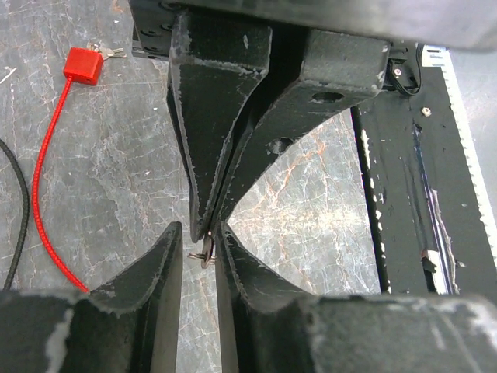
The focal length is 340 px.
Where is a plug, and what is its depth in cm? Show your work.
Location: (84, 64)
Opposite edges: (66, 60), (100, 70)
Size in the image = √((100 - 66)² + (70 - 60)²) = 35 px
True size ≈ 3.6 cm
Distance = focal length · true size / size in the image = 340 · 3.6 / 35 = 35.0 cm
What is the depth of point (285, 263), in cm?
32.0
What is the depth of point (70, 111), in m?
0.349
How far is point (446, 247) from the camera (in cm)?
33.3
